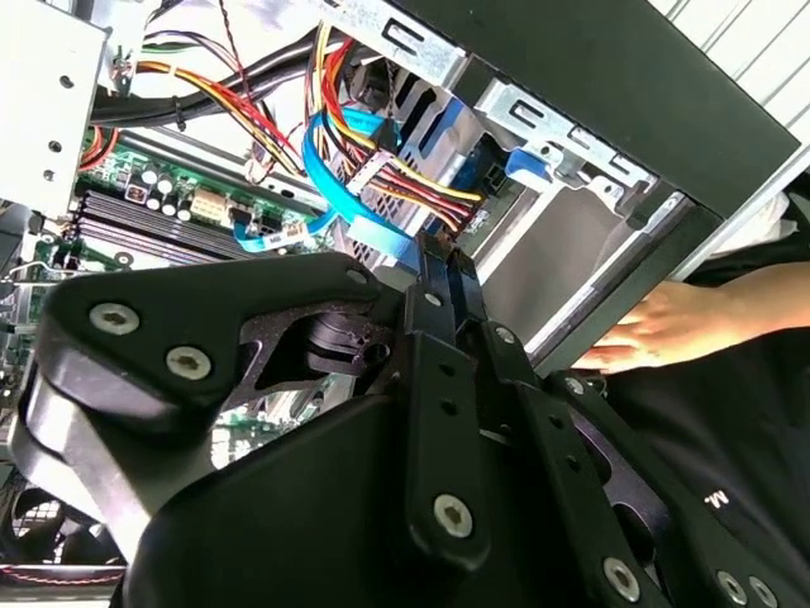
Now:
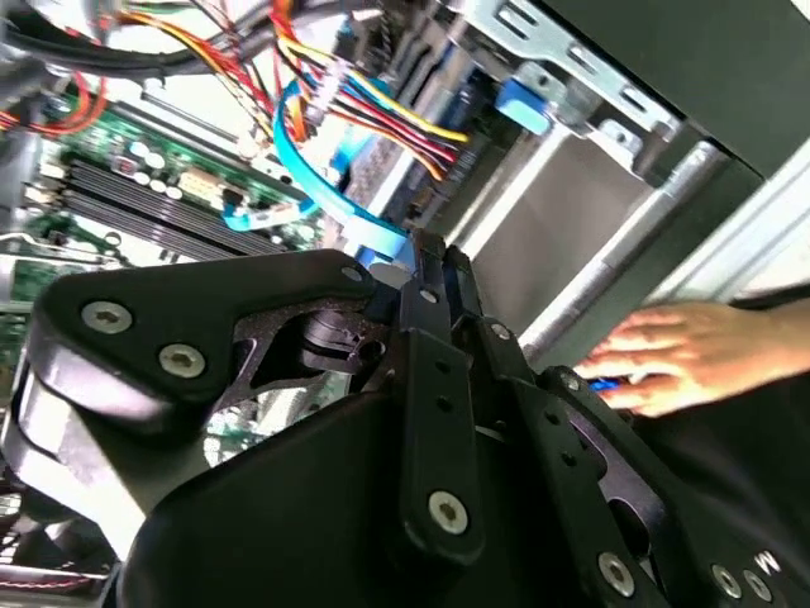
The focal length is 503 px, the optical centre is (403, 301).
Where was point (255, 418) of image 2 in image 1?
[262, 409]
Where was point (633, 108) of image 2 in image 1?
[619, 172]
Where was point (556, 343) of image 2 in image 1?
[551, 353]
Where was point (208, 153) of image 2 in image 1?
[212, 175]
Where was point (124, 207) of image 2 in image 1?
[134, 229]
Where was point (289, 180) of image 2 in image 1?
[291, 194]
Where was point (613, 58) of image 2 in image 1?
[603, 139]
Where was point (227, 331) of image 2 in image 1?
on the gripper
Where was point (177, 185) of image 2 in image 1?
[188, 208]
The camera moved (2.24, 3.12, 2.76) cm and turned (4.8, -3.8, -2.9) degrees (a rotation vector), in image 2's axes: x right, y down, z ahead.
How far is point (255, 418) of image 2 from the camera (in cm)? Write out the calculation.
In image 1: (262, 409)
Lens distortion: small
Corrected for the turn = (262, 409) rotated by (-4.8, 3.8, 2.9) degrees = (288, 445)
Shift in x = 288 - 255 = 33 px
Pixels from centre = 288 - 403 = -115 px
Depth = (focal length * move right - pixels from centre * move ahead) / shift = (503 * 2.24 - (-115) * 2.76) / 33 = (1126.72 - (-317.4)) / 33 = 1444.12 / 33 = 43.8 cm
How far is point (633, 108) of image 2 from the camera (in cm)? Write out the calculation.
In image 1: (619, 172)
Lens distortion: small
Corrected for the turn = (619, 172) rotated by (-4.8, 3.8, 2.9) degrees = (661, 225)
Shift in y = 225 - 108 = 117 px
Pixels from centre = 225 - 301 = -76 px
Depth = (focal length * move down - pixels from centre * move ahead) / shift = (503 * 3.12 - (-76) * 2.76) / 117 = (1569.36 - (-209.76)) / 117 = 1779.12 / 117 = 15.2 cm
